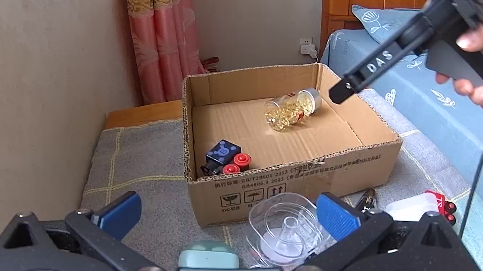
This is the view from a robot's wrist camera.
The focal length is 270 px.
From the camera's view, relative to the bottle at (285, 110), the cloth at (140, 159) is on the left.
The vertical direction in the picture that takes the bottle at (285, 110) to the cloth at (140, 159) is down.
